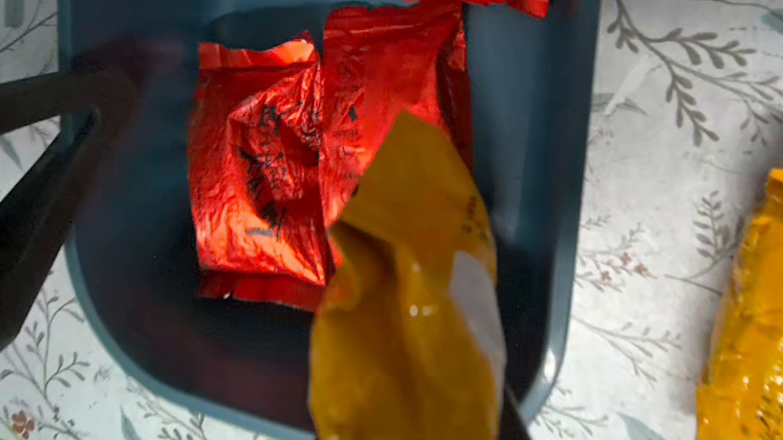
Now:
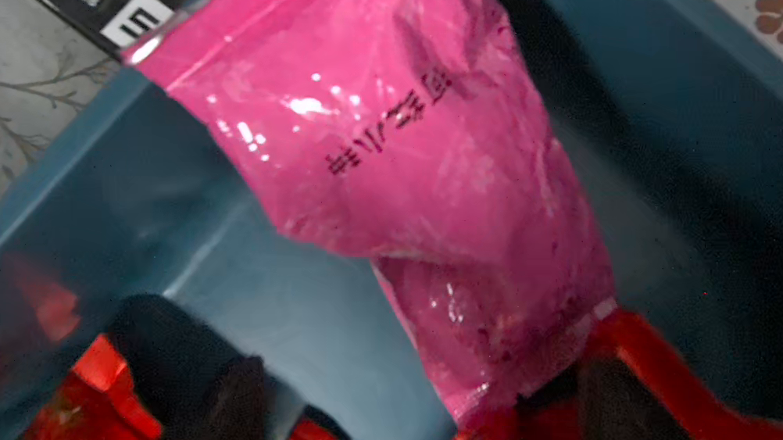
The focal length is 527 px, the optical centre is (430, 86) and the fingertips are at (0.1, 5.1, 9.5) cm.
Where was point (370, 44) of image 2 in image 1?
out of view
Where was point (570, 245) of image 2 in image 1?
out of view
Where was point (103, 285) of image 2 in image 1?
[186, 14]
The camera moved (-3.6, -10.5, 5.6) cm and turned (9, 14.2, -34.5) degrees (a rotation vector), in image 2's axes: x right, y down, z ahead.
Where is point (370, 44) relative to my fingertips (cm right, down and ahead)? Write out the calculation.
In image 1: out of view, so can't triangulate
Depth ≈ 8.7 cm
Right of the camera = (x - centre x) · depth / focal length = (370 - 430) · 8.7 / 527 = -1.0 cm
Down from the camera = (y - centre y) · depth / focal length = (44 - 86) · 8.7 / 527 = -0.7 cm
From the fingertips = (right, down, depth) - fingertips = (-1.0, -0.7, 8.7) - (0.1, 5.1, 9.5) = (-1.1, -5.8, -0.8) cm
Between the fingers? no
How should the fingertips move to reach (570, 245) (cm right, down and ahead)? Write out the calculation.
In image 1: out of view, so can't triangulate
Depth ≈ 10.3 cm
Right of the camera ≈ 2.7 cm
Down from the camera ≈ 2.9 cm
From the fingertips = (right, down, depth) - fingertips = (2.7, 2.9, 10.3) - (0.1, 5.1, 9.5) = (2.6, -2.2, 0.8) cm
Between the fingers? no
